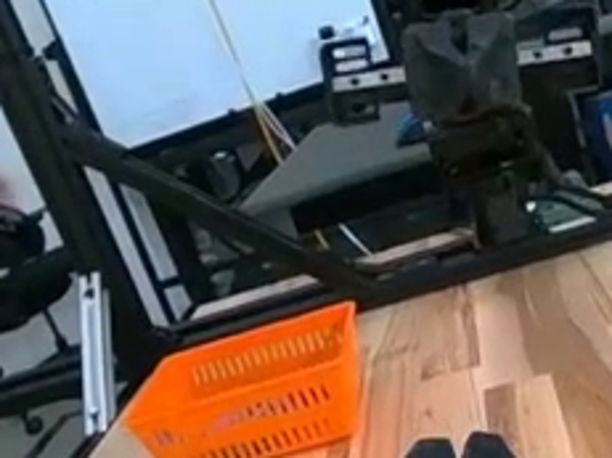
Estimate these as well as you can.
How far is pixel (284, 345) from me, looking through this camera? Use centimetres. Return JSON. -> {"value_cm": 62.9}
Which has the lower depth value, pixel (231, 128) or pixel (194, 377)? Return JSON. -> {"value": "pixel (194, 377)"}
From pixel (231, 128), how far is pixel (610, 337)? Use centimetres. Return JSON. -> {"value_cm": 281.1}
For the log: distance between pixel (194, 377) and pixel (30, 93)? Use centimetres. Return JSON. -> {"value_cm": 28.7}
